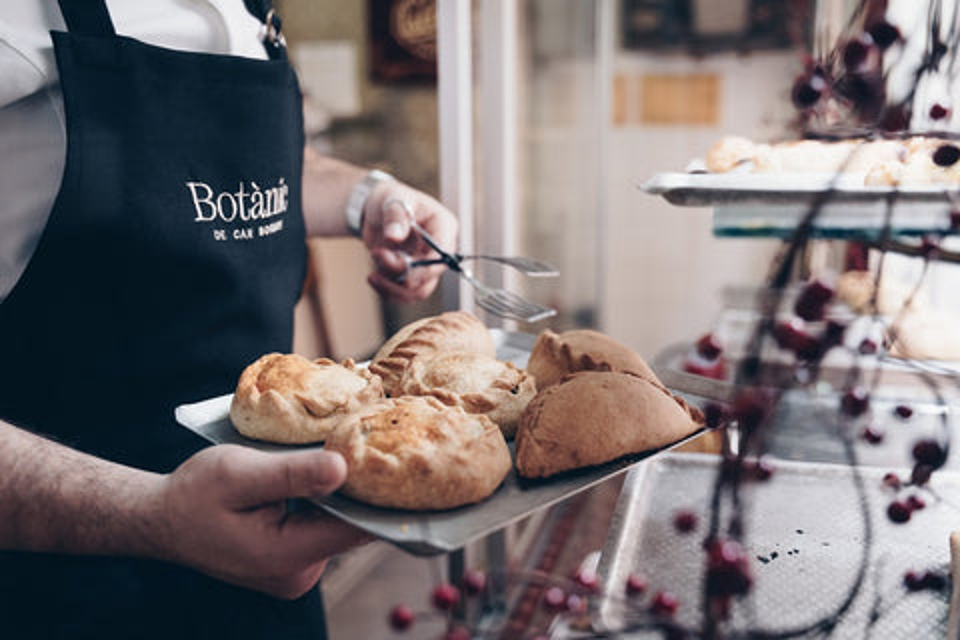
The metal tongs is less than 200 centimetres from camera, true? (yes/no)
yes
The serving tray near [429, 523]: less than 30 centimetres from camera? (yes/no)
no
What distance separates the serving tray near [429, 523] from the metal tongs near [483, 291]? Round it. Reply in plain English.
The serving tray near [429, 523] and the metal tongs near [483, 291] sit about 32 centimetres from each other.
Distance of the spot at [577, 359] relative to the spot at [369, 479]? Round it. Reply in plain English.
The actual distance between the spot at [369, 479] and the spot at [577, 359] is close to 22 centimetres.
